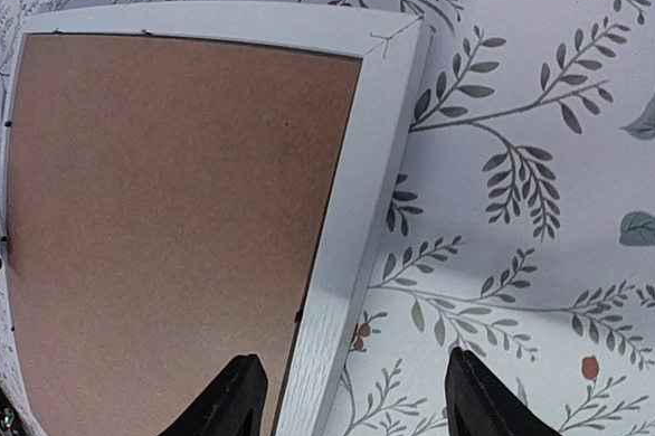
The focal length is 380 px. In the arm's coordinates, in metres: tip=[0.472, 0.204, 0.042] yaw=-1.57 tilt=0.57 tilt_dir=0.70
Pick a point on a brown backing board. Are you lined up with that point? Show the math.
Brown backing board: pixel (172, 162)
Where the gripper would land: (389, 326)
Offset right in the picture: about -0.088 m
Offset up in the picture: about 0.060 m
Picture right, in the arm's axes = (cos(yaw), sin(yaw)) = (cos(-1.57), sin(-1.57)) = (0.001, -1.000)
Picture up, in the arm's axes = (-sin(yaw), cos(yaw)) = (1.000, 0.001)
Move = offset right * picture right + offset up * picture up = -0.088 * (0.001, -1.000) + 0.060 * (1.000, 0.001) = (0.060, 0.088) m
New position = tip + move = (0.472, 0.204) + (0.060, 0.088) = (0.532, 0.292) m
Length of the move = sqrt(0.060^2 + 0.088^2) = 0.107 m
Lined up (within 0.02 m)? 0.107 >= 0.02, so no
